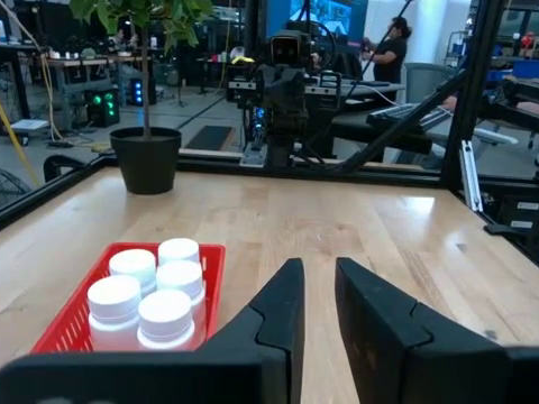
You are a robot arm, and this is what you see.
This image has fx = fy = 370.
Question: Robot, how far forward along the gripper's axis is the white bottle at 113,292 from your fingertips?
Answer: Around 12.8 centimeters forward.

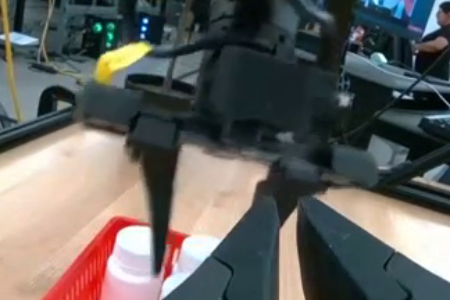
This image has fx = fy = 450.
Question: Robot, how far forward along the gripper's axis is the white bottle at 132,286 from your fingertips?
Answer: Around 14.3 centimeters forward.

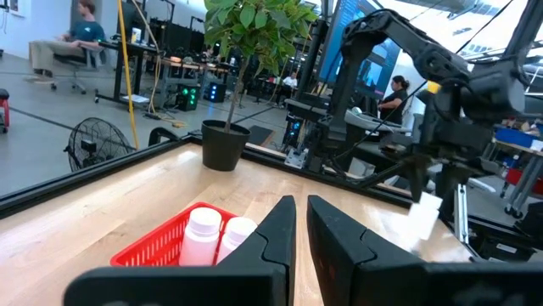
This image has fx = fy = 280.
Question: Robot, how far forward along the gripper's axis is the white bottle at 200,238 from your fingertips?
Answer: Around 15.1 centimeters forward.

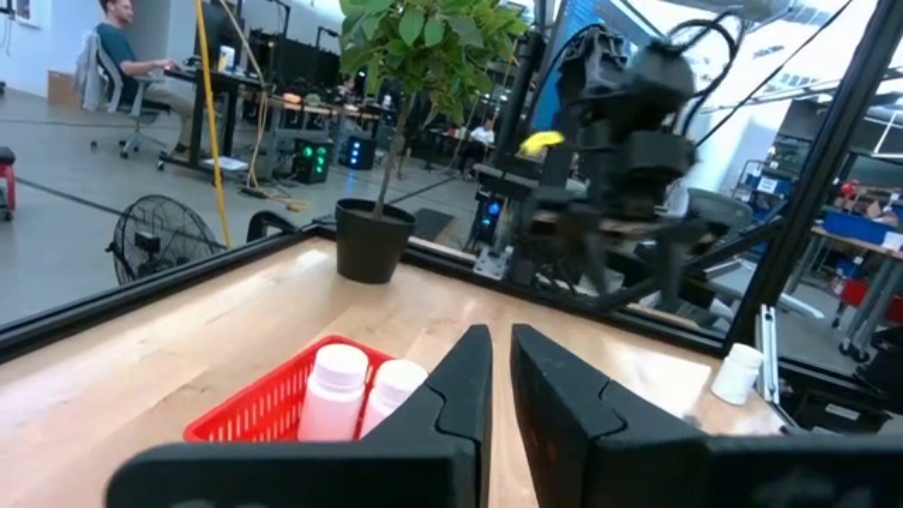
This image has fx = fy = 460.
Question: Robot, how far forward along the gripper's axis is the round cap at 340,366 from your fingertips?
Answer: Around 16.5 centimeters forward.

